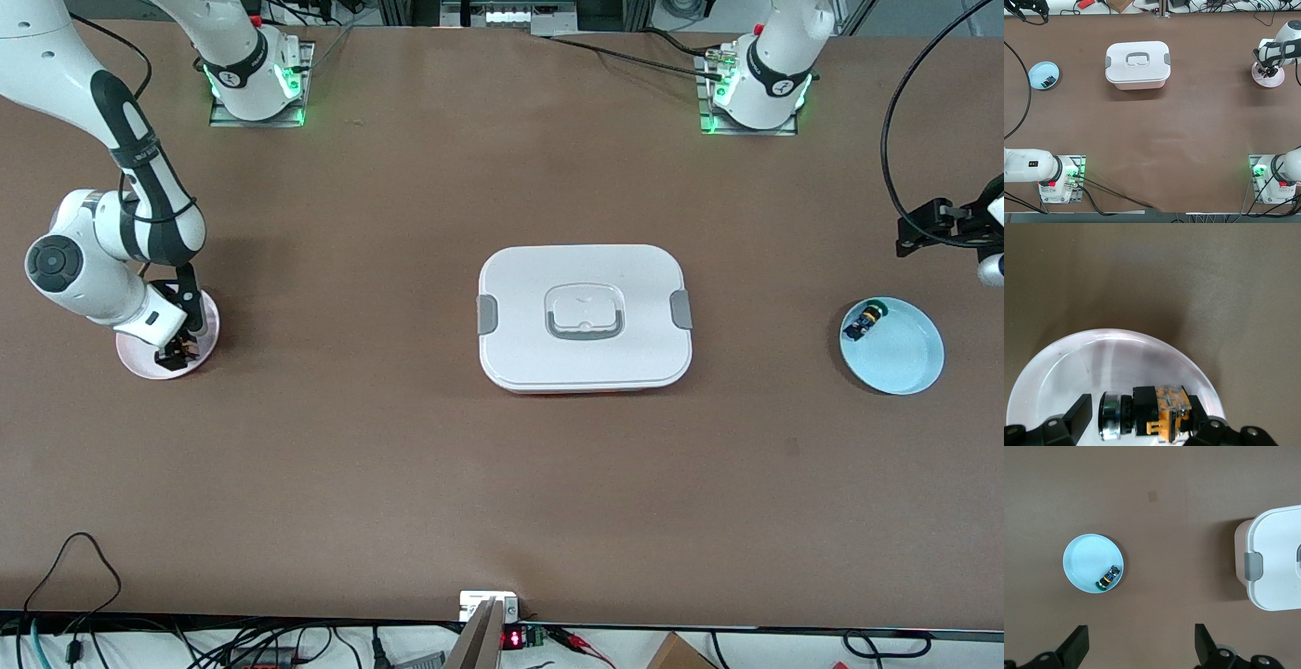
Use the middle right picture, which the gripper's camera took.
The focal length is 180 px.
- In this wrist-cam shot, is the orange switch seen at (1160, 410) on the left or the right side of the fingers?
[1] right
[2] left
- 1
